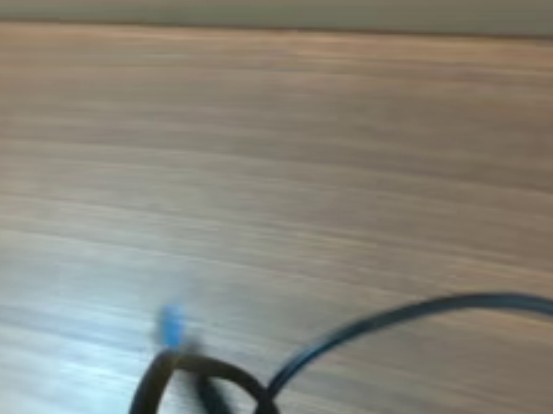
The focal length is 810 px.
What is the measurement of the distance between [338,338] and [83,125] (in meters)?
0.25

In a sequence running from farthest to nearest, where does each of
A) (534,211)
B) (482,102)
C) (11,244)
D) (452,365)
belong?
1. (11,244)
2. (482,102)
3. (534,211)
4. (452,365)

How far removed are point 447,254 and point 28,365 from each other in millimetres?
254

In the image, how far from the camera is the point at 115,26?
23.78 inches

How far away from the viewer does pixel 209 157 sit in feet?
1.70

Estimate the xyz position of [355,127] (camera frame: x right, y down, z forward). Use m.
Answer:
(0.045, -0.047, 0.496)

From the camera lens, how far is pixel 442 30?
521 millimetres

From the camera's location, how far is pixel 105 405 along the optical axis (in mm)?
450

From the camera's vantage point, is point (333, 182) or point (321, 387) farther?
point (333, 182)

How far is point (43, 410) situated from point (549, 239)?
0.960ft

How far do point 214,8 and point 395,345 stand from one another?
0.27 m

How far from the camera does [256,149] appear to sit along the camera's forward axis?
510 mm

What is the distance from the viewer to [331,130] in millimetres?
501

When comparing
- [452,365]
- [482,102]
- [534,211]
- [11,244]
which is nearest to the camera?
[452,365]

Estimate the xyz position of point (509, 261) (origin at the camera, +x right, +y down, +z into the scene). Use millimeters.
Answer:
(114, 28, 431)

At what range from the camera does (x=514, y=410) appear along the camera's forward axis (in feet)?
1.30

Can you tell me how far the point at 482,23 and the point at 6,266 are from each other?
13.21 inches

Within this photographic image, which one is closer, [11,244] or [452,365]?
[452,365]

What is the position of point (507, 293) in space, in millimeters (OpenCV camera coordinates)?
(111, 43, 423)

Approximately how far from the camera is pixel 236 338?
0.45 metres

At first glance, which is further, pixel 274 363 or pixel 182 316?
pixel 182 316

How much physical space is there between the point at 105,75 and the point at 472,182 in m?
0.27

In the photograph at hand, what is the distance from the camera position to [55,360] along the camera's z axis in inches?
18.73
